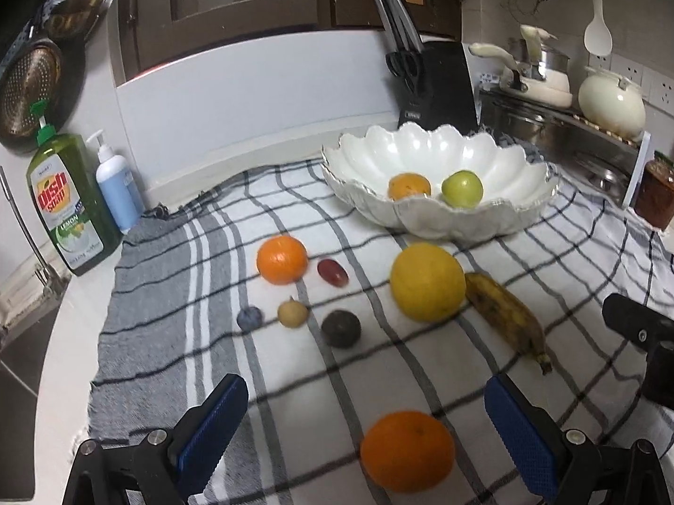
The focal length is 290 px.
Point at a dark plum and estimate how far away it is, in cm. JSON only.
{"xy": [341, 328], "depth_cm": 19.6}
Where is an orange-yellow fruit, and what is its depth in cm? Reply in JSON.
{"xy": [408, 186], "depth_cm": 29.8}
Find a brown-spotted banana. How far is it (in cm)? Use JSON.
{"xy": [508, 317], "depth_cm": 19.0}
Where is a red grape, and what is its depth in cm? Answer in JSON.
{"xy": [332, 272], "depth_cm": 24.5}
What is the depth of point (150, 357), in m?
0.197
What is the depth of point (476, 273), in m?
0.224
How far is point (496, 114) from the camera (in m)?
0.512
